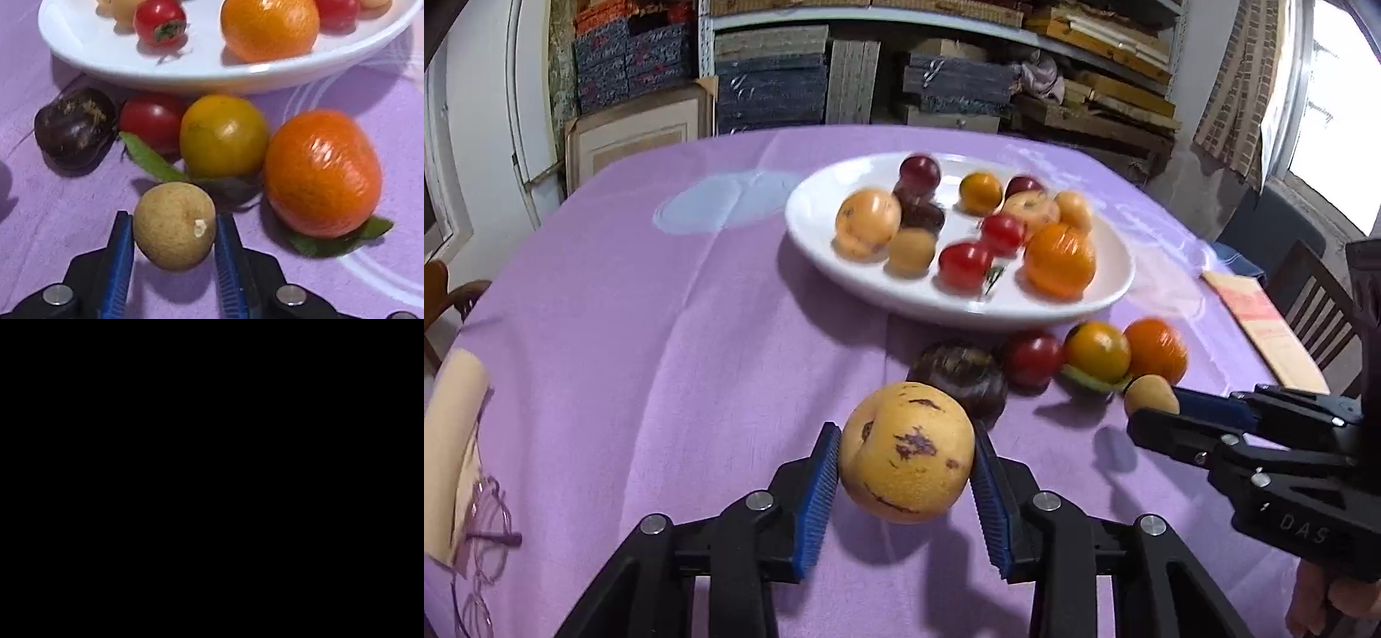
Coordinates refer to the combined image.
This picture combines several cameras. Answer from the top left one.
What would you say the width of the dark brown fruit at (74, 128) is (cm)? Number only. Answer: 4
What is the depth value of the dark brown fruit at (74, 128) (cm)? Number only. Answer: 18
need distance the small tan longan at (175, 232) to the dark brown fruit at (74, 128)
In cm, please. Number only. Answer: 9
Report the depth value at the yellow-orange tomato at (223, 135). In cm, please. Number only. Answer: 14
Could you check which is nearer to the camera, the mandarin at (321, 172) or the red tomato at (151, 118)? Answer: mandarin
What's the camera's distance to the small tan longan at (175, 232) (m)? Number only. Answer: 0.11
